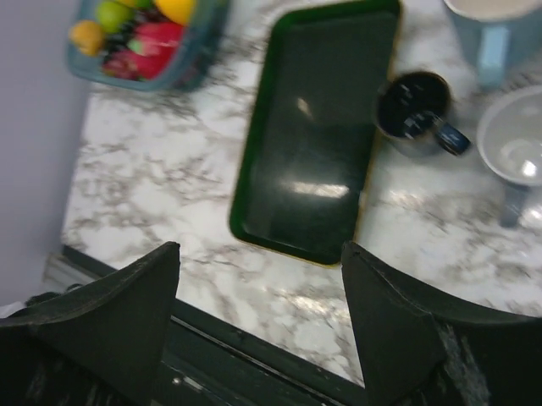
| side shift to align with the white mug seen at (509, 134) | right 0.214 m |
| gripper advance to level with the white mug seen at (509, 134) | 0.150 m |
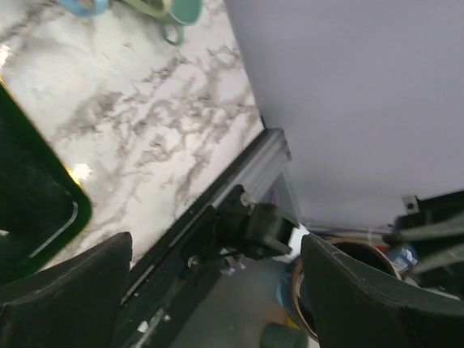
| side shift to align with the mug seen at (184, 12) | left 0.058 m |
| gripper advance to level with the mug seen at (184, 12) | 0.418 m |
